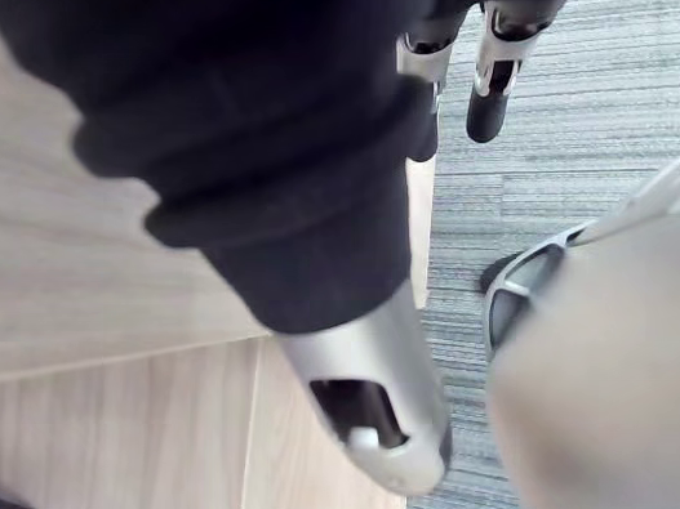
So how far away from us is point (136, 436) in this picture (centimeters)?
18.1 cm
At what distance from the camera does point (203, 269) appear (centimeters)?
10.9 cm
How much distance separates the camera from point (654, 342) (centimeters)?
7.4 cm
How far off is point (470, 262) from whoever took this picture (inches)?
23.3 in
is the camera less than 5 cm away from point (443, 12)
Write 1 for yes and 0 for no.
0
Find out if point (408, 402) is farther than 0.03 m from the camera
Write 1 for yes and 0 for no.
1
